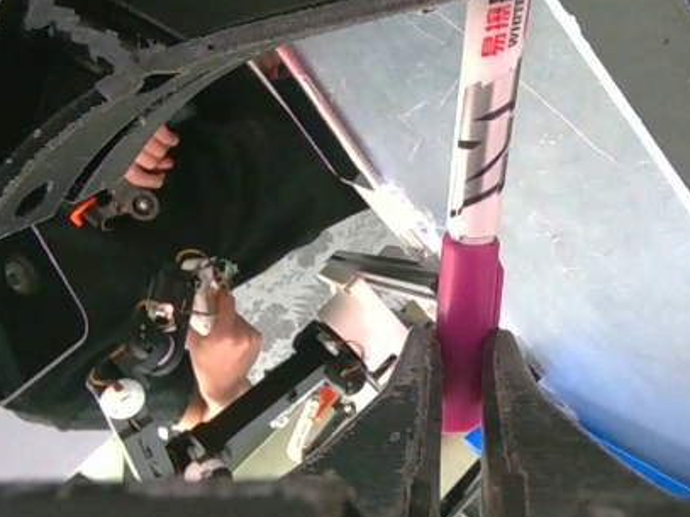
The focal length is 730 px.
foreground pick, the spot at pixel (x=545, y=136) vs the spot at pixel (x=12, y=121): the spot at pixel (x=12, y=121)
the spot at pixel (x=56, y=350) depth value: 7.3 inches
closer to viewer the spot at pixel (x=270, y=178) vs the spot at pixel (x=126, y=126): the spot at pixel (x=126, y=126)
